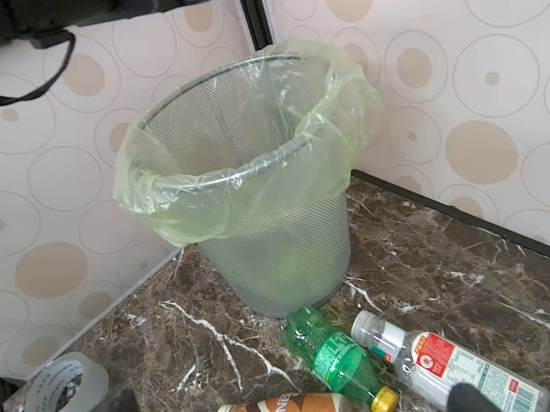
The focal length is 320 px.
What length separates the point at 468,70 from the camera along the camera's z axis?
43.4 centimetres

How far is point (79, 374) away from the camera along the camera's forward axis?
1.681ft

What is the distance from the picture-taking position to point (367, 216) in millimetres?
592

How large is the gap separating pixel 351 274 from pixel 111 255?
1.522 feet

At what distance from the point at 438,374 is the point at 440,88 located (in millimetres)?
369

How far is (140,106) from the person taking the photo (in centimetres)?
59.4

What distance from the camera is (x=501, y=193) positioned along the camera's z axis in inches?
19.45

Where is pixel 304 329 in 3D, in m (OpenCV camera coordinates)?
(0.039, 0.151, 0.413)

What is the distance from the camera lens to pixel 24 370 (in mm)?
611

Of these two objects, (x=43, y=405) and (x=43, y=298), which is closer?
(x=43, y=405)

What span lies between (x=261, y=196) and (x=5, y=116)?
0.419 m

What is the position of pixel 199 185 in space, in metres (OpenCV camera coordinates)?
(-0.067, -0.017, 0.295)

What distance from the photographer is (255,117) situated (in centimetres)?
52.2

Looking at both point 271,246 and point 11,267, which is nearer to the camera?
point 271,246

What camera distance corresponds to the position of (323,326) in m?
0.410

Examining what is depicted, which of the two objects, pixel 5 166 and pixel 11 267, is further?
pixel 11 267

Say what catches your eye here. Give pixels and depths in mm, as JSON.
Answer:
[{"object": "yellow cap", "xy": [384, 403], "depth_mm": 341}, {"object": "bin", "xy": [280, 241], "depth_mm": 385}]

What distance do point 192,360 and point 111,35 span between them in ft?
1.601
